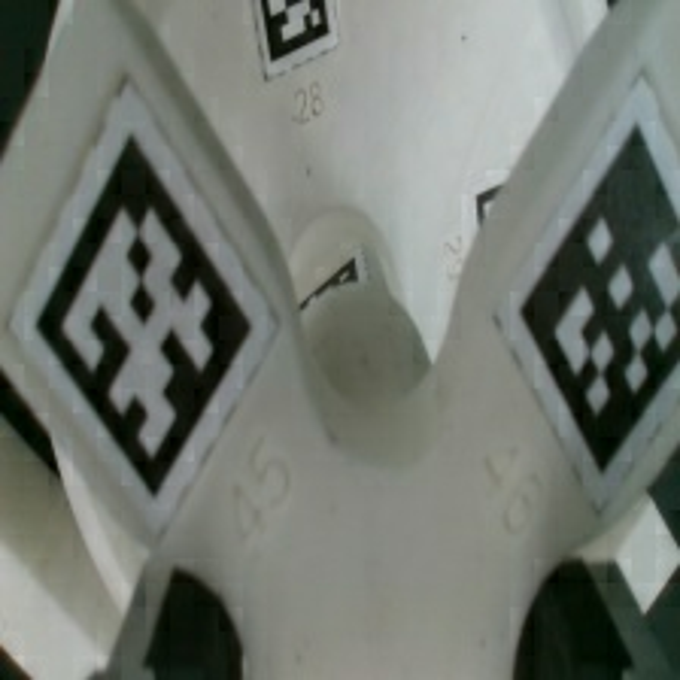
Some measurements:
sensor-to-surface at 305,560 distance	6.9 cm
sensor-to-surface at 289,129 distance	16.1 cm
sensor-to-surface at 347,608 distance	7.1 cm
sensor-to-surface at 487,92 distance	16.3 cm
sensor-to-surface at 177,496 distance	6.7 cm
